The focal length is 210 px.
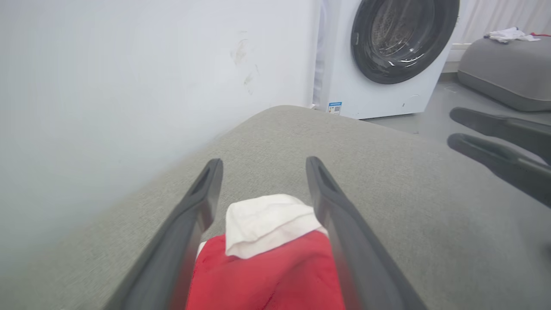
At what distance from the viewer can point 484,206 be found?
0.287m

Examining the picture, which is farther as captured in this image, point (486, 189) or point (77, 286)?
point (486, 189)

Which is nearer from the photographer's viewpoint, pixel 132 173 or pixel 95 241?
pixel 95 241

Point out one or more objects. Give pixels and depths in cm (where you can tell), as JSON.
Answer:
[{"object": "garment", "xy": [267, 253]}, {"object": "washing machine", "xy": [388, 56], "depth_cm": 86.0}]

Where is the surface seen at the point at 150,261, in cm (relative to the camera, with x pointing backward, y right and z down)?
(-5.7, -3.4, 3.2)

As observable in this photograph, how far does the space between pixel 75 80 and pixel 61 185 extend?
19.6 cm

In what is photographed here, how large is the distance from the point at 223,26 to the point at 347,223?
0.577m

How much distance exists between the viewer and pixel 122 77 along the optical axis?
1.293ft

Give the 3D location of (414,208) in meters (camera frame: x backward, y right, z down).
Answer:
(-0.282, 0.189, 0.083)

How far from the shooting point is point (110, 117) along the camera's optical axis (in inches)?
15.80

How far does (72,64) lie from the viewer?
1.092 feet

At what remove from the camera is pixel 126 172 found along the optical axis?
456 millimetres

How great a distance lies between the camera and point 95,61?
0.355 metres

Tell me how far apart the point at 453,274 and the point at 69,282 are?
15.97 inches

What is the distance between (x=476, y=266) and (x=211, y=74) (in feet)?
1.948

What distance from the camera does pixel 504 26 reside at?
1.346 meters

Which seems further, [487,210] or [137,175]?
[137,175]

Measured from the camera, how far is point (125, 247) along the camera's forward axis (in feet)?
0.783
